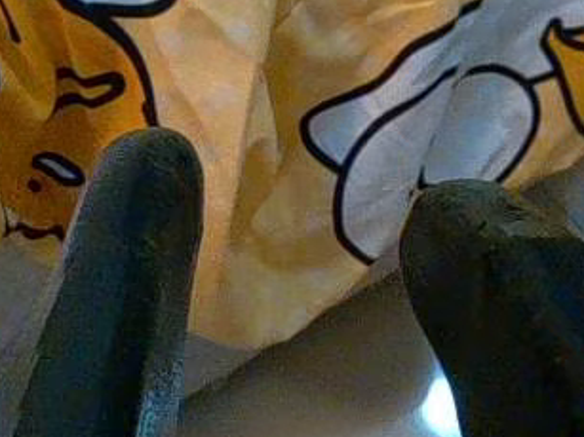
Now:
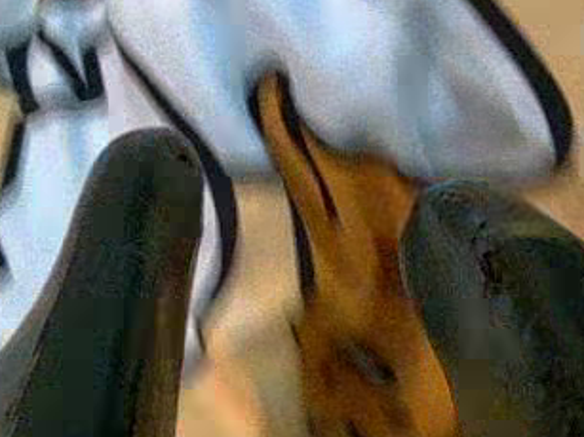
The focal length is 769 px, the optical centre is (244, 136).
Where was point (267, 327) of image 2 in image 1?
out of view
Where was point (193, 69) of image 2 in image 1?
out of view
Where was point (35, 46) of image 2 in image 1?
out of view
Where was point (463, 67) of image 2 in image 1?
out of view
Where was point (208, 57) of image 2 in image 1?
out of view
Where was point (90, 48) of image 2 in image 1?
out of view
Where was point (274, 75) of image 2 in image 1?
out of view
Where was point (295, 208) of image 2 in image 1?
out of view
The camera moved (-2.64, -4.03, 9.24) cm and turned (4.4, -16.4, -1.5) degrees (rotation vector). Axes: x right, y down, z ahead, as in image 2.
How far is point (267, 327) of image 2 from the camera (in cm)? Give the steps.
In image 1: out of view, so can't triangulate
Estimated depth: about 20.6 cm
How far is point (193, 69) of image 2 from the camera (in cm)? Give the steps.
In image 1: out of view, so can't triangulate
Estimated depth: about 21.7 cm
